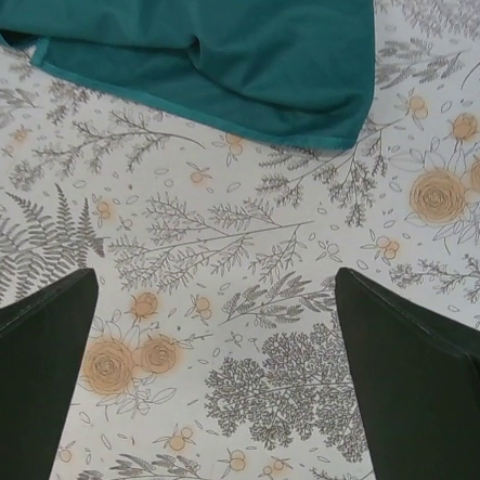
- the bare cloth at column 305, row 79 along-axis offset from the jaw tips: 20.5 centimetres
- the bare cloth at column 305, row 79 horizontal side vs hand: right
